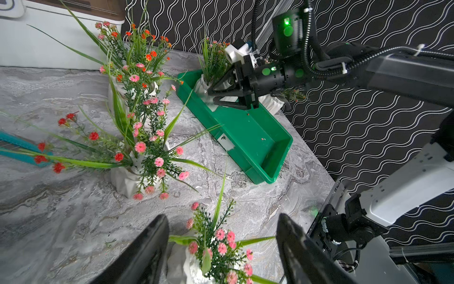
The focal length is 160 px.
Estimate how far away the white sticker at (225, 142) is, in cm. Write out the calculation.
Actual size ≈ 4.6 cm
Edge pixels: (220, 136), (231, 149)
Apparent size = √((231 − 220)² + (149 − 136)²) = 17 px
Depth = focal length × actual size / apparent size = 160 × 4.6 / 17 = 43.3 cm
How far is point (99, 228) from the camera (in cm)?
24.0
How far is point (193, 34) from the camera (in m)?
0.647
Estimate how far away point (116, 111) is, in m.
0.225
